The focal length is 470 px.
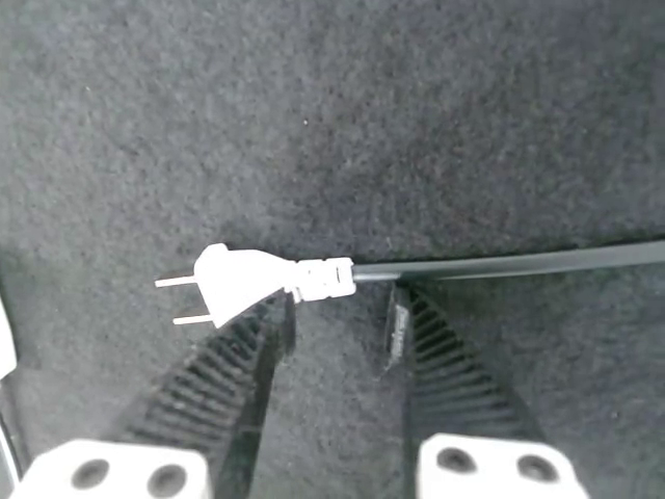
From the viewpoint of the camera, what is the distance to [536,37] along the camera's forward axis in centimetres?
11.6

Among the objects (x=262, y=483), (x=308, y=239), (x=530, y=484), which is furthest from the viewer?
(x=262, y=483)

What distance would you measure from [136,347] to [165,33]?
11.5 cm

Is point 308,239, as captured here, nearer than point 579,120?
No

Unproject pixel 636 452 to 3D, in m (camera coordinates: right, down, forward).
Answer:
(0.093, 0.064, 0.148)

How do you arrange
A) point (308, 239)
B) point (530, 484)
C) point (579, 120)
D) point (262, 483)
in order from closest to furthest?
point (530, 484), point (579, 120), point (308, 239), point (262, 483)

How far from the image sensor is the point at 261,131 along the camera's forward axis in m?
0.142

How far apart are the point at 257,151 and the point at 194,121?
0.022m

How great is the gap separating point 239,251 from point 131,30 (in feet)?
0.243

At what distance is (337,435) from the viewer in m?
0.177

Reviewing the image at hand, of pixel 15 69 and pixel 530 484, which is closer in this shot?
pixel 530 484

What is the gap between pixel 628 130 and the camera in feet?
0.389

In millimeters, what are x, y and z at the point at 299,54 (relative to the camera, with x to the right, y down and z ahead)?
(-11, -55, 132)

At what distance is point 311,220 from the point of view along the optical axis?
14.8cm

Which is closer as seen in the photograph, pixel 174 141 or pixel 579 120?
pixel 579 120

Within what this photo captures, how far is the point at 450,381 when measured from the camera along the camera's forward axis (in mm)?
94

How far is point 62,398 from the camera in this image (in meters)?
0.205

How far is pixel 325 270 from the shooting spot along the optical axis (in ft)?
0.492

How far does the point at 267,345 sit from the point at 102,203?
9.3 centimetres

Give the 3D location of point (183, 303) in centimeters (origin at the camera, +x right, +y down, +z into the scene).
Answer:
(-5.7, 1.9, 17.2)

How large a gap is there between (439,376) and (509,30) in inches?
3.39

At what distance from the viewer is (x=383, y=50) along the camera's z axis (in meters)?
0.126

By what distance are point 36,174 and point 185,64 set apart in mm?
74
